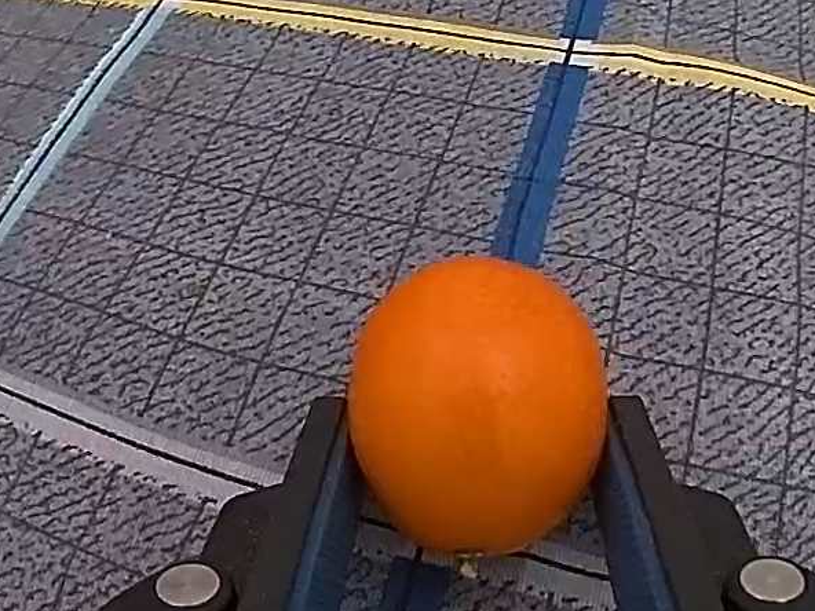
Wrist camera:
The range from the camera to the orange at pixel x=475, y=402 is 9.9 centimetres.
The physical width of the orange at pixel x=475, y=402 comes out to 3.4 centimetres.
